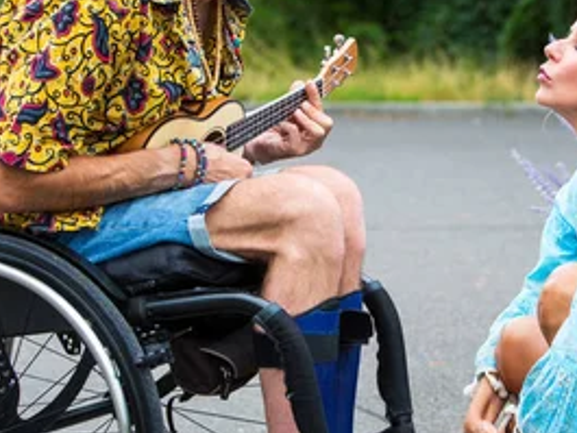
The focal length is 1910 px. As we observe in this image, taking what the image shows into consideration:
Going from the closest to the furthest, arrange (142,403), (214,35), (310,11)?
(142,403), (214,35), (310,11)

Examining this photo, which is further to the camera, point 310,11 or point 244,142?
point 310,11

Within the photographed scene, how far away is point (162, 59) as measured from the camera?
3.68 meters

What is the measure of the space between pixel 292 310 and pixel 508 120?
443 inches

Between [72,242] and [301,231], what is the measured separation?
1.47 ft

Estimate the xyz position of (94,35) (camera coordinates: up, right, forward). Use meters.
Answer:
(0.34, -0.36, 3.56)

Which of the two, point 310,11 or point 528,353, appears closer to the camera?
point 528,353

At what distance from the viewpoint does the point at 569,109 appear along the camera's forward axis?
385 centimetres

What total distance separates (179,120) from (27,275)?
479 mm

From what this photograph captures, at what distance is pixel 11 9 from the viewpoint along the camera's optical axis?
374cm

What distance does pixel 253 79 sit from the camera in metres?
17.0

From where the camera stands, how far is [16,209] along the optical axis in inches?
141

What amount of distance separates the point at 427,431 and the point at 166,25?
6.57 feet

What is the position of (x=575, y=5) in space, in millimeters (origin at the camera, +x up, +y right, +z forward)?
(1766, 2400, 15820)

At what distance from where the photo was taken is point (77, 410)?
382 cm

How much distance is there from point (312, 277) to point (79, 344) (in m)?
0.48

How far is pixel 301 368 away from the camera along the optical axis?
11.0 feet

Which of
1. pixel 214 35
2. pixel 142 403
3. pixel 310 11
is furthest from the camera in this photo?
pixel 310 11

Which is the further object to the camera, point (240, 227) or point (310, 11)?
point (310, 11)

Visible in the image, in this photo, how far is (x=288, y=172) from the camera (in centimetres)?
358

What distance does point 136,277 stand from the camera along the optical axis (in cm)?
355

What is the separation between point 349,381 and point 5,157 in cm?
78

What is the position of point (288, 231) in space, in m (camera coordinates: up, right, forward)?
(-0.03, 0.00, 3.51)
